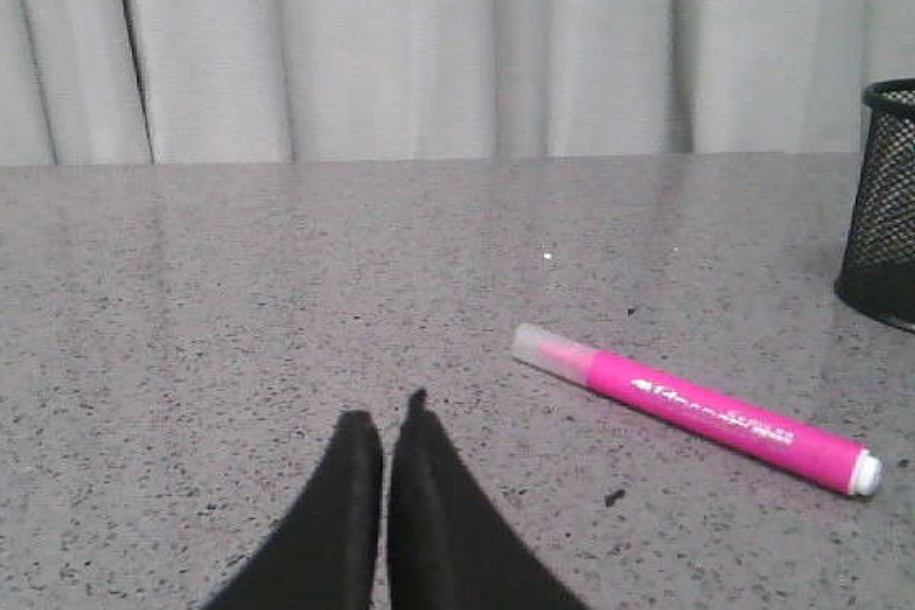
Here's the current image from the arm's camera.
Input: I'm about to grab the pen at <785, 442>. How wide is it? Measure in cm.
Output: ~1.5 centimeters
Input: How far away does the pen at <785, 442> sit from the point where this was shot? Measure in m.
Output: ~0.264 meters
